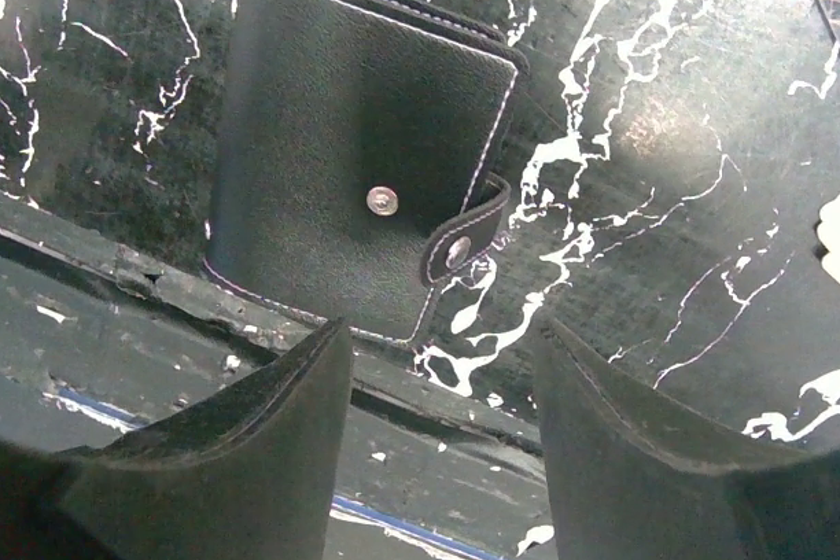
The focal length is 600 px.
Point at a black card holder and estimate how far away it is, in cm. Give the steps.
Position in the image: (360, 196)
Edge pixels: (219, 128), (489, 168)
Size in the image = √((489 - 219)² + (168 - 128)²) = 273 px
Real size ≈ 7.9 cm
Distance from the camera = focal length · real size / size in the image = 600 · 7.9 / 273 = 17.4 cm
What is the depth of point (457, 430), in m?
0.260
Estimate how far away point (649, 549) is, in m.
0.064
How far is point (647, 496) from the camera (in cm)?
6.5
